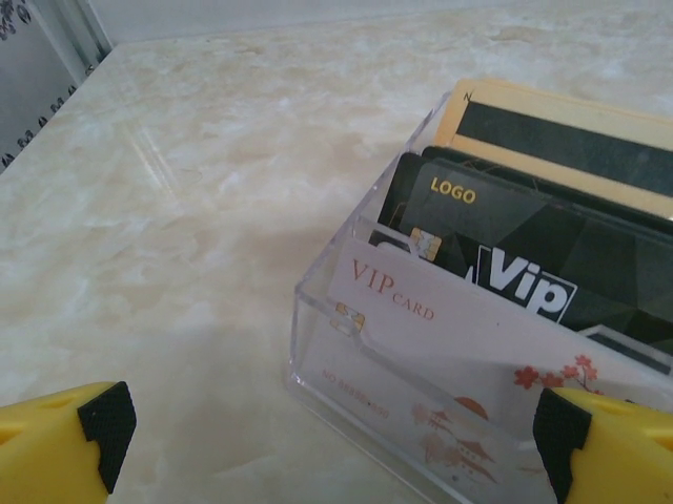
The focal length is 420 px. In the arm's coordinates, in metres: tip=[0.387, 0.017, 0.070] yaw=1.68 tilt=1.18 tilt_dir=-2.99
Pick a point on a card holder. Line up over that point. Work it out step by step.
Card holder: at (440, 424)
Going straight down, the gripper lands at: (349, 473)
Error right in the image: about 0.029 m
Error up in the image: about 0.009 m
Image right, in the arm's axes = (cos(yaw), sin(yaw)) = (cos(1.68), sin(1.68)) = (-0.109, 0.994)
Image up, in the arm's axes = (-sin(yaw), cos(yaw)) = (-0.994, -0.109)
Move = error right * image right + error up * image up = 0.029 * (-0.109, 0.994) + 0.009 * (-0.994, -0.109) = (-0.012, 0.028) m
Goal = tip + move = (0.387, 0.017) + (-0.012, 0.028) = (0.375, 0.045) m
Distance to move = sqrt((-0.012)^2 + 0.028^2) = 0.030 m
Already lined up (within 0.02 m)? 0.030 >= 0.02, so no
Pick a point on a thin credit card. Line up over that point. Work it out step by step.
Thin credit card: at (583, 270)
Going straight down, the gripper lands at: (349, 473)
Error right in the image: about 0.071 m
Error up in the image: about 0.039 m
Image right, in the arm's axes = (cos(yaw), sin(yaw)) = (cos(1.68), sin(1.68)) = (-0.109, 0.994)
Image up, in the arm's axes = (-sin(yaw), cos(yaw)) = (-0.994, -0.109)
Move = error right * image right + error up * image up = 0.071 * (-0.109, 0.994) + 0.039 * (-0.994, -0.109) = (-0.047, 0.066) m
Goal = tip + move = (0.387, 0.017) + (-0.047, 0.066) = (0.340, 0.083) m
Distance to move = sqrt((-0.047)^2 + 0.066^2) = 0.081 m
Already lined up (within 0.02 m)? 0.081 >= 0.02, so no
